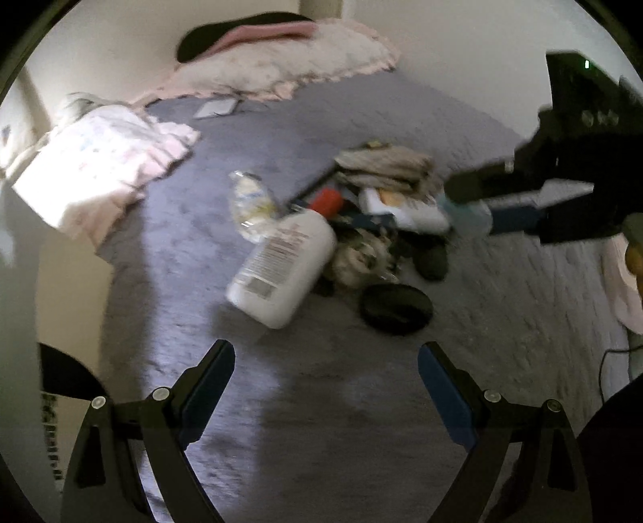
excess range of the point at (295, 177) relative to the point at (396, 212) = 50 millimetres
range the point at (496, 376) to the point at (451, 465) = 90 millimetres
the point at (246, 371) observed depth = 168 millimetres
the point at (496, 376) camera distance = 172 millimetres
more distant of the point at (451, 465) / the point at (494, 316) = the point at (494, 316)
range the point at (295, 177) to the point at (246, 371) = 212 millimetres
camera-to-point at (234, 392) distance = 159 millimetres
